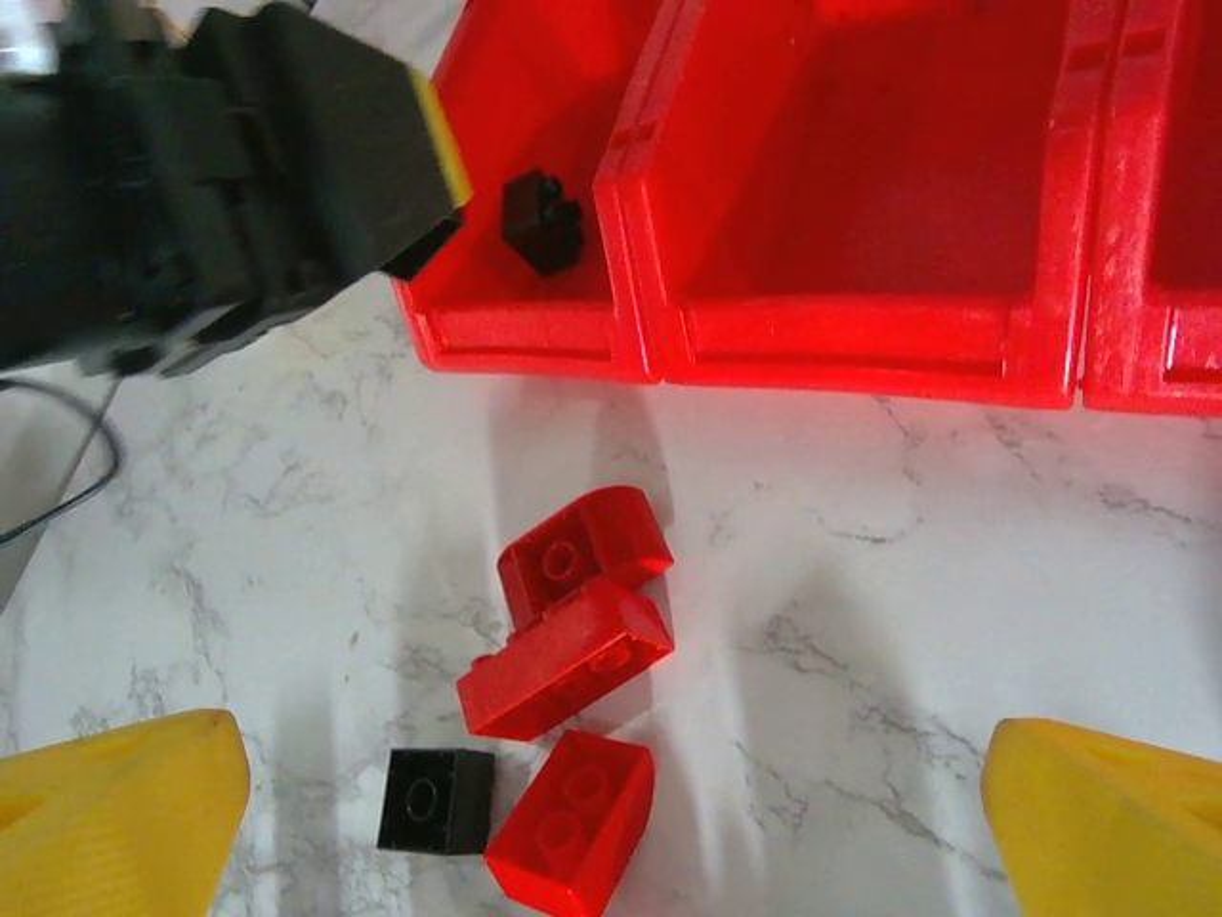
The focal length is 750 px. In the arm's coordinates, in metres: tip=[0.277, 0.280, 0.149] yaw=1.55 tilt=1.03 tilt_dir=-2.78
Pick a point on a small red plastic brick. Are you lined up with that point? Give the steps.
Small red plastic brick: at (558, 858)
Where the gripper would land, going straight down: (889, 812)
Gap right in the picture: about -0.083 m
Gap up in the picture: about -0.012 m
Picture right, in the arm's axes = (cos(yaw), sin(yaw)) = (cos(1.55), sin(1.55)) = (0.021, 1.000)
Picture up, in the arm's axes = (-sin(yaw), cos(yaw)) = (-1.000, 0.021)
Move = gap right * picture right + gap up * picture up = -0.083 * (0.021, 1.000) + (-0.012) * (-1.000, 0.021) = (0.010, -0.083) m
New position = tip + move = (0.277, 0.280) + (0.010, -0.083) = (0.287, 0.197) m
Length of the move = sqrt(0.010^2 + (-0.083)^2) = 0.084 m
Lined up (within 0.02 m)? 0.084 >= 0.02, so no
